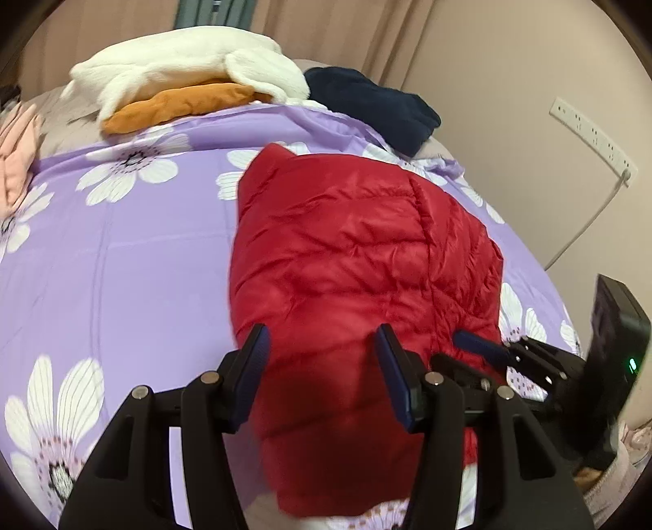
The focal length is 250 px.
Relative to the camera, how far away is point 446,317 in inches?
6.52

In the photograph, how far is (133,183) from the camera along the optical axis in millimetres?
297

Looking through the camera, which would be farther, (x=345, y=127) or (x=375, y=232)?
(x=345, y=127)

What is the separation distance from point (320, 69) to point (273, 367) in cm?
61.9

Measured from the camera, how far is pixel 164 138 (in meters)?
0.334

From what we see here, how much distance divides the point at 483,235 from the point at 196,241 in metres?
0.295

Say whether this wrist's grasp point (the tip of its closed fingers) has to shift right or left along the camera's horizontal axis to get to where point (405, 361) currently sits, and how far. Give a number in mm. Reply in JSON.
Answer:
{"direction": "right", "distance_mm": 29}

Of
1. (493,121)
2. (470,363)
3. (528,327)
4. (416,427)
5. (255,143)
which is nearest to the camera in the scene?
(416,427)

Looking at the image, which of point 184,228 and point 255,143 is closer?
point 184,228

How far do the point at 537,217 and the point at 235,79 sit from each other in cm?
107.2

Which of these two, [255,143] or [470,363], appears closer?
[470,363]

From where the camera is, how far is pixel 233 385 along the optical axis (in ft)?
0.237

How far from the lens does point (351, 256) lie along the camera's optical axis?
0.143m

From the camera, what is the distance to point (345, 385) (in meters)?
0.111

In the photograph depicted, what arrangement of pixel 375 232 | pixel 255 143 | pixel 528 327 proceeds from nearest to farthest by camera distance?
1. pixel 375 232
2. pixel 528 327
3. pixel 255 143

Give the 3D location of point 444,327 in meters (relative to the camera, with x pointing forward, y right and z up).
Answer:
(0.167, 0.087, -0.045)

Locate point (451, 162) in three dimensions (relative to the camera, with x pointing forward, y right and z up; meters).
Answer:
(0.547, 0.320, 0.268)

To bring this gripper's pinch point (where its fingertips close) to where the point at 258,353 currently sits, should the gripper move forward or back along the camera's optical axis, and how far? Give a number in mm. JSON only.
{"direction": "back", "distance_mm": 34}

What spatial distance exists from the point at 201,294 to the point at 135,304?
7.5cm

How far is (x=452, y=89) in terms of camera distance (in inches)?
35.86

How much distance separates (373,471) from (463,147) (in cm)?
126.7

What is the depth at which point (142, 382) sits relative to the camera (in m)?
0.154

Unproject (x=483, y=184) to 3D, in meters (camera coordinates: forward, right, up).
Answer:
(0.914, 0.698, 0.363)

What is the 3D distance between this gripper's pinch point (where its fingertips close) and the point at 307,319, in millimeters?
13

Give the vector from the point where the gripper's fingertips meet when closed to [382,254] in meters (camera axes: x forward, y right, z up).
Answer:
(0.014, 0.032, 0.042)

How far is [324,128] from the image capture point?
44.8 cm

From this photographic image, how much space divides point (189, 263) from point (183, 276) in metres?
0.018
